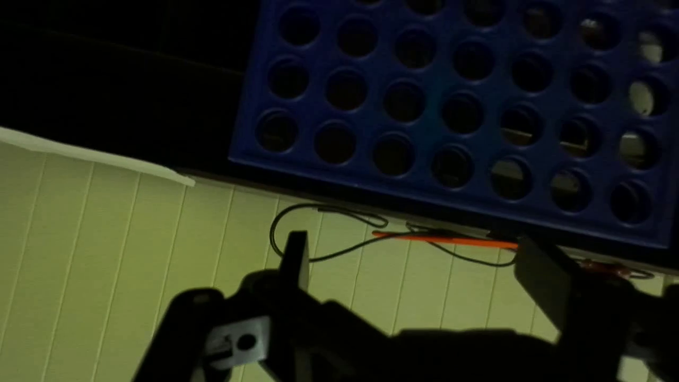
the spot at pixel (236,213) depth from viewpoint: 70 centimeters
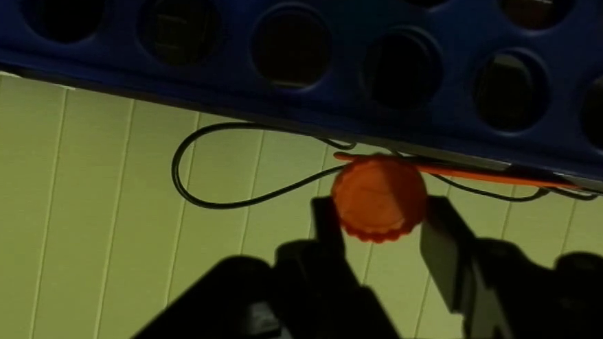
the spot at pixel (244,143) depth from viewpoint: 64 centimeters
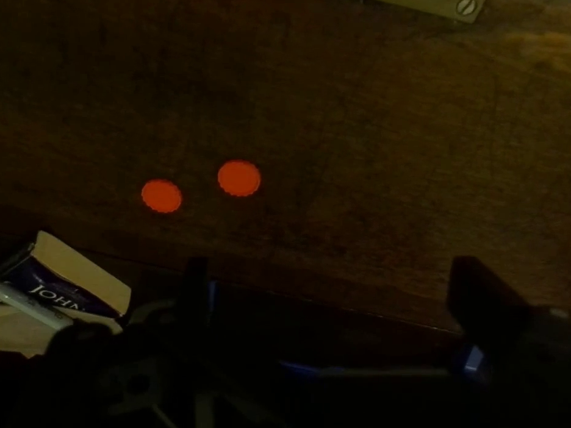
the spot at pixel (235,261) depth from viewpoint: 40 centimeters
